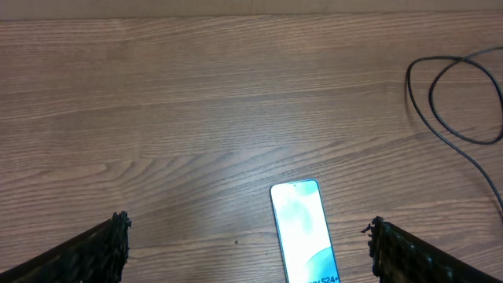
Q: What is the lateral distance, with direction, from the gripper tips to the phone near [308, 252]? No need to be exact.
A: 8 cm right
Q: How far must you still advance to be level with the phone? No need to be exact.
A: ~19 cm
